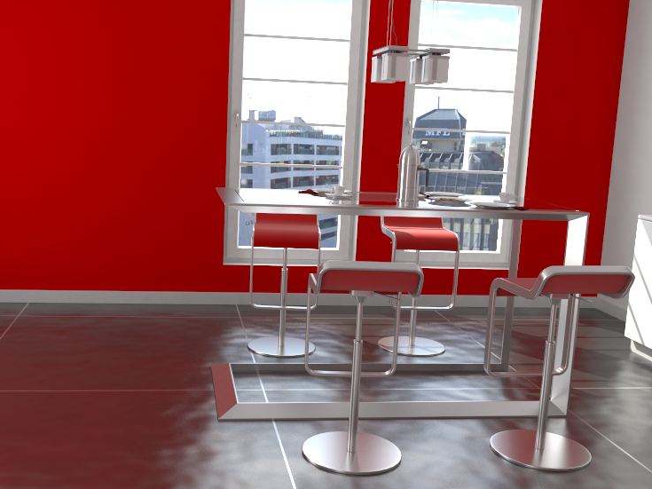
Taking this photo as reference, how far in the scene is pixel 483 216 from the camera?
372 centimetres

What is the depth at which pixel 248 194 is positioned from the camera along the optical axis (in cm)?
385

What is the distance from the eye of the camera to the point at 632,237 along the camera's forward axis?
5.94 m

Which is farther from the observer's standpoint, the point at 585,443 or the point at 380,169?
the point at 380,169

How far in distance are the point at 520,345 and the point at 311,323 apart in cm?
138

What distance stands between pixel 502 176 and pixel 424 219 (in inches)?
57.0

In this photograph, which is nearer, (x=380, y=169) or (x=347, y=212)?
(x=347, y=212)

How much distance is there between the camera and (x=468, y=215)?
12.1ft

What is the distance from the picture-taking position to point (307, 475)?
10.1 feet

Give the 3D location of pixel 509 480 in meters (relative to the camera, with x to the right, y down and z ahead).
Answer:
(0.72, 0.93, 3.14)

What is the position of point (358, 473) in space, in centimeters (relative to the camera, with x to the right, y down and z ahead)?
(13, 90, 310)

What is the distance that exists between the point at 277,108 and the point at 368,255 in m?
1.29

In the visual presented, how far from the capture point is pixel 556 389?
393 centimetres

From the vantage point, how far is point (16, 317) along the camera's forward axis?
5.15m

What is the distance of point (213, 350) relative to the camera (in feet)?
15.3

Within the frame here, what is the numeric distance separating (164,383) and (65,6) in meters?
2.85

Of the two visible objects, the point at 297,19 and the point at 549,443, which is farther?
the point at 297,19

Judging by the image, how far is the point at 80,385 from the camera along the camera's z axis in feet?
12.9

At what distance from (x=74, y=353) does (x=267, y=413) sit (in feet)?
4.68

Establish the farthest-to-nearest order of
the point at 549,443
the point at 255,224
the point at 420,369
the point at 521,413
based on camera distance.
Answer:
the point at 255,224 > the point at 420,369 > the point at 521,413 > the point at 549,443

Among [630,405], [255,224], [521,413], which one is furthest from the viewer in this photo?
[255,224]

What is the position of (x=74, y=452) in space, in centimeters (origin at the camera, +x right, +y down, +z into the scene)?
(-102, 84, 314)

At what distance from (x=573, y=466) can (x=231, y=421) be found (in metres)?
1.48
